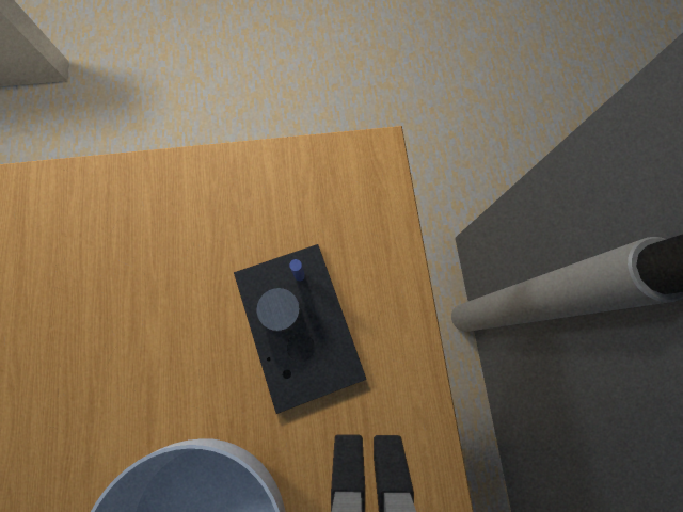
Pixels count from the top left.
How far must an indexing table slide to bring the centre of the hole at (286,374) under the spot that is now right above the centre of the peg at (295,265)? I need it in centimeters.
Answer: 12
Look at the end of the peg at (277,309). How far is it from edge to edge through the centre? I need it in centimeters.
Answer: 5
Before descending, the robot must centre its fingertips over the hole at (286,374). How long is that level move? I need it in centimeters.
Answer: 7
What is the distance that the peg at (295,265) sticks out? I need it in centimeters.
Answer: 6
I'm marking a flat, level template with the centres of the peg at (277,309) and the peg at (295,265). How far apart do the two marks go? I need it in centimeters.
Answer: 5
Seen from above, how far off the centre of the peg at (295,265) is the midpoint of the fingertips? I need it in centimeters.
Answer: 14
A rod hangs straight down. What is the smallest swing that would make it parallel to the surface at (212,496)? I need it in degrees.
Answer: 90
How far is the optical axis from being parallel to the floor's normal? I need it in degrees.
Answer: 14
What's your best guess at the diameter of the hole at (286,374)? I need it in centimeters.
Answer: 1
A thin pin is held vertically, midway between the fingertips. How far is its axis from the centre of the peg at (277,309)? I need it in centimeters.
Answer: 11
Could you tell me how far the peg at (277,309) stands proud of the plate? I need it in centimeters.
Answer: 4
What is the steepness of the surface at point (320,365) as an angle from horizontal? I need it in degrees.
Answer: 0
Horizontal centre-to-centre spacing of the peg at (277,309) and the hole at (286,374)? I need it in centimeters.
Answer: 8
